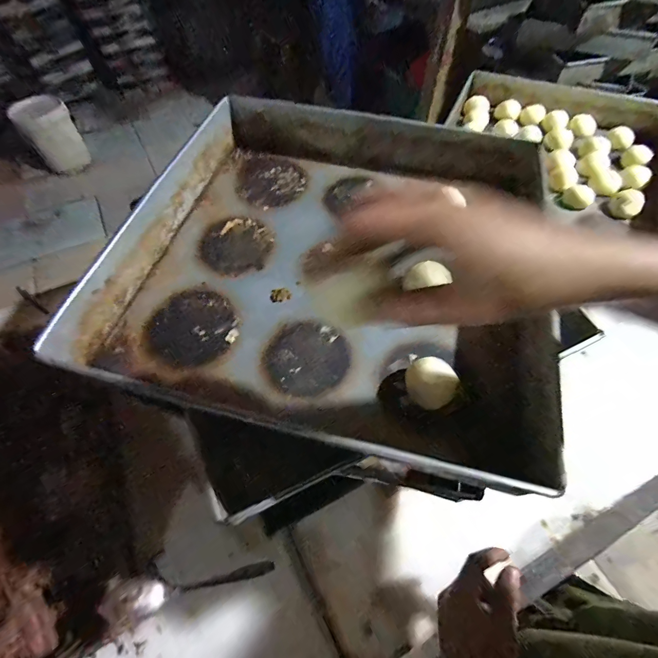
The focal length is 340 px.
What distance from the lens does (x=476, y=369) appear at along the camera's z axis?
31.7cm

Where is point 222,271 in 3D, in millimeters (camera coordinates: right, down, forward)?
(-119, -65, 386)

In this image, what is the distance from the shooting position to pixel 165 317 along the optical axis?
1.170 ft

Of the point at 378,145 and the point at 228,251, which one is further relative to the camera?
the point at 378,145

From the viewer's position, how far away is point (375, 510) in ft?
1.465

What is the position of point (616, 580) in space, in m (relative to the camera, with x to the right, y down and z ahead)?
(1.019, 0.891, 1.220)

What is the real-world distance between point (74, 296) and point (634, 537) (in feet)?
6.130

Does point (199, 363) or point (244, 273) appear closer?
point (199, 363)

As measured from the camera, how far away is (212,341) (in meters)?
0.344

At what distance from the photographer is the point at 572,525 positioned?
1.452 ft

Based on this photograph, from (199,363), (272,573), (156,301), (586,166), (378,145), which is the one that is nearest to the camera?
(199,363)

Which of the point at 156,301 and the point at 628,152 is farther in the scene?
the point at 628,152

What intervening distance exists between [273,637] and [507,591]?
0.262 metres

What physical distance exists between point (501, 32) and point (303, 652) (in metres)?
2.121

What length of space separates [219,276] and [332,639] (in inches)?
16.91

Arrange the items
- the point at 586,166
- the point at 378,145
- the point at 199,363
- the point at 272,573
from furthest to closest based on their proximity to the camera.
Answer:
1. the point at 586,166
2. the point at 378,145
3. the point at 272,573
4. the point at 199,363

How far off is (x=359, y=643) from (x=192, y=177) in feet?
1.892

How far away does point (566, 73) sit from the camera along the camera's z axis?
1.185 m

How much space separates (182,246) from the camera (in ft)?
1.319

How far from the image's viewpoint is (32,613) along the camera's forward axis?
376 mm

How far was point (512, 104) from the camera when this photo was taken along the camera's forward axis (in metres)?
0.745

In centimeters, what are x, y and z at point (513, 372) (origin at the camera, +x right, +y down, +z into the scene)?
(15.6, 3.7, 29.1)

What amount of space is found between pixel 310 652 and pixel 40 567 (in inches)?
12.71
